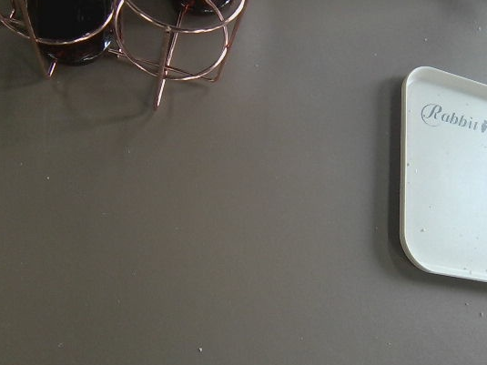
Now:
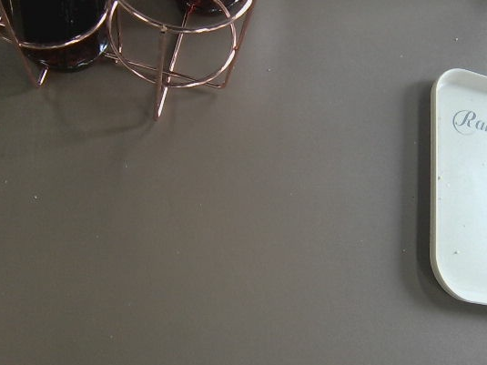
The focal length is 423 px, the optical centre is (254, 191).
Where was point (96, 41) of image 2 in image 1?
moved
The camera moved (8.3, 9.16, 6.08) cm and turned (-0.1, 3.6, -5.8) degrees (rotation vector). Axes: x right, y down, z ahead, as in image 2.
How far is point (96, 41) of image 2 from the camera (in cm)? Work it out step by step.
Match in image 1: it moved, so can't triangulate
Estimated depth ≈ 29.2 cm
